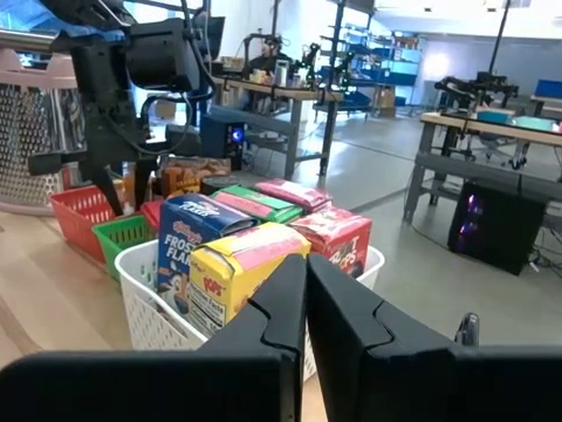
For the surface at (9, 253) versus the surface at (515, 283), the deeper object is the surface at (515, 283).
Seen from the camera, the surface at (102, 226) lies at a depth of 0.40 m.
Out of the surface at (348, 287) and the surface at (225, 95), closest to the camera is the surface at (348, 287).
